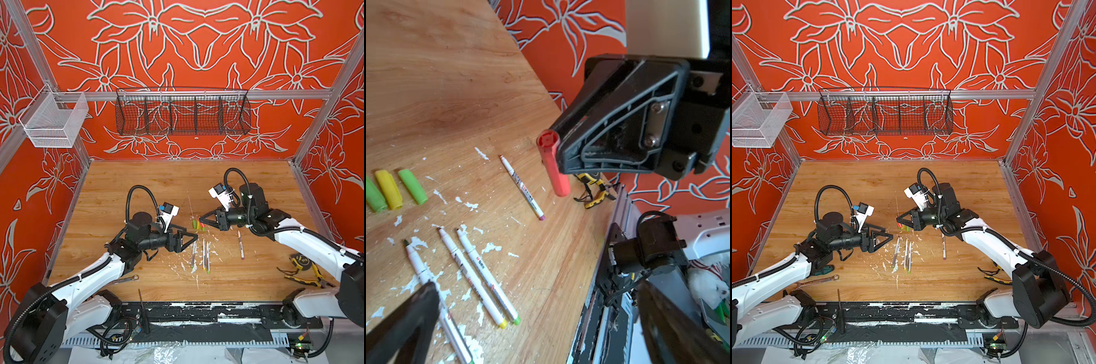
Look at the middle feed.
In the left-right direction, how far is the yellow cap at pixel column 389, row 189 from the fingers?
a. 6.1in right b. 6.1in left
b
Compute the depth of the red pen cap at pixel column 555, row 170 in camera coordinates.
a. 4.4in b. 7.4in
a
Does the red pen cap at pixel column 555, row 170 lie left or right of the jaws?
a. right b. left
a
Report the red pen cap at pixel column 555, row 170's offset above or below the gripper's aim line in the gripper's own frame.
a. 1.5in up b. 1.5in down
a
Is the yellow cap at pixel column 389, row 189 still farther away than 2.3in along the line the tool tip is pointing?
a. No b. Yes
b
